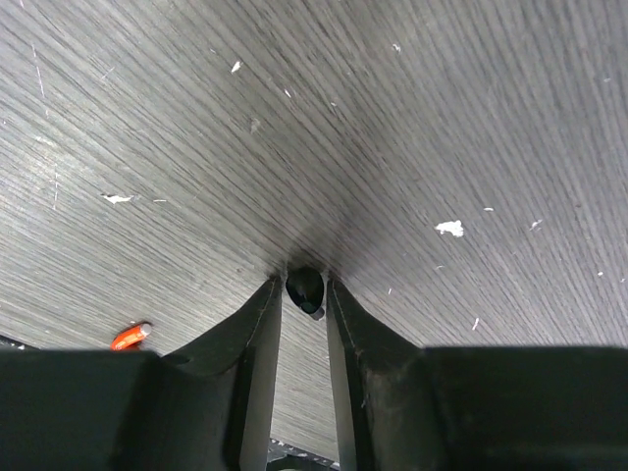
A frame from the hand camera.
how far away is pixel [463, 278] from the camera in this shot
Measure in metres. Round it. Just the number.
0.15
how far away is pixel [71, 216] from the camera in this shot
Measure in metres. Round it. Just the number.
0.12
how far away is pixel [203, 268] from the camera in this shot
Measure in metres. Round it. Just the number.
0.14
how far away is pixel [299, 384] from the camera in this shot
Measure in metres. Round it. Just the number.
0.21
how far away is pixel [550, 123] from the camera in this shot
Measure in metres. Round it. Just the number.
0.10
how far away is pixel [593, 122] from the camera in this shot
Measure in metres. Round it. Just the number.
0.10
